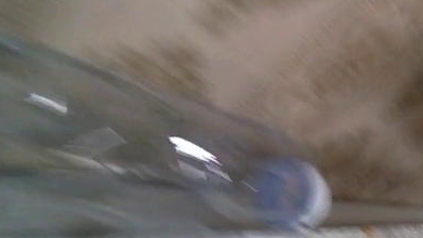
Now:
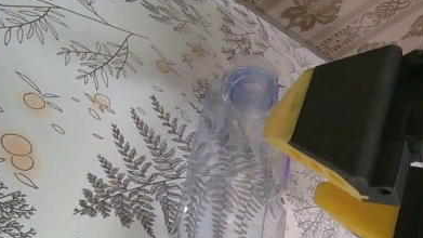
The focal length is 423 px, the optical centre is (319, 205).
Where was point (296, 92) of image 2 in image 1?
moved
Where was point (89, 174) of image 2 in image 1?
out of view
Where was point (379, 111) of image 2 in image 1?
moved
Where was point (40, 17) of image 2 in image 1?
out of view
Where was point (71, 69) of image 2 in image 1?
out of view
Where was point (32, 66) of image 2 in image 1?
out of view
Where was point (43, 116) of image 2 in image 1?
out of view
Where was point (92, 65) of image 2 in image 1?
out of view
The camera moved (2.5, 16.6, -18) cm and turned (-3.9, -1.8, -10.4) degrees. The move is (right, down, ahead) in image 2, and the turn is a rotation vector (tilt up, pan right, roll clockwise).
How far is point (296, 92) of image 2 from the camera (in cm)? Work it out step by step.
In image 1: it moved, so can't triangulate
Depth by eye ≈ 17.7 cm
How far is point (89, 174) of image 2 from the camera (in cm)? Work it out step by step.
In image 1: out of view, so can't triangulate
Depth by eye ≈ 19.4 cm
